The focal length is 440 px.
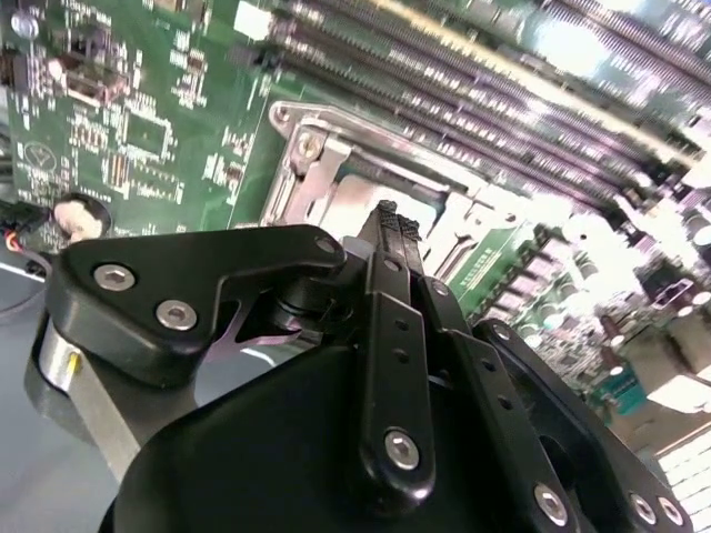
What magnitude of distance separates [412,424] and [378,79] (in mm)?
113

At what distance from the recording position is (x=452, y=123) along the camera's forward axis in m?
0.149

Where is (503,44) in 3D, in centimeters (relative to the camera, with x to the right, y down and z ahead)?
(4.6, -6.7, 13.4)

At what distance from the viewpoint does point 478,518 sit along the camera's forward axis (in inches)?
2.60

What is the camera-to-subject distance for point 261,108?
0.507 feet

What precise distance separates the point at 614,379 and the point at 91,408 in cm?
23.3

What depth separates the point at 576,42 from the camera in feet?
0.430

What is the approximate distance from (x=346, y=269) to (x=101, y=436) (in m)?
0.067

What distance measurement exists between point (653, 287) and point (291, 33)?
17.1 centimetres

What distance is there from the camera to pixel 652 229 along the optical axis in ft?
0.496

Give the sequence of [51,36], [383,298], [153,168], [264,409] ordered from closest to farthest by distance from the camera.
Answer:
[264,409] < [383,298] < [51,36] < [153,168]

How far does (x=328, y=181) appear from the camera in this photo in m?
0.162

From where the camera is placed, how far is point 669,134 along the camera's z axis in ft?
0.477

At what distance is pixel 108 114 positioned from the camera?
0.529 feet

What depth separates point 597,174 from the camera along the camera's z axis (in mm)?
156

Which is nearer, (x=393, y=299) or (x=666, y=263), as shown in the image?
(x=393, y=299)

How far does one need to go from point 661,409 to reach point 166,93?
25.2cm

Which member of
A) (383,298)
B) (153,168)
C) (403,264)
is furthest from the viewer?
(153,168)

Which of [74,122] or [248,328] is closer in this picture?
[248,328]

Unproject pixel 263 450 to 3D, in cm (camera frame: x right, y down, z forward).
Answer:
(-1.2, 2.6, 6.1)

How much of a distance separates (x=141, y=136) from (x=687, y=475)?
0.862 ft

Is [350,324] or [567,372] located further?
[567,372]

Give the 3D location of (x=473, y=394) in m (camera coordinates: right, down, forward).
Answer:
(0.023, 0.025, 0.083)
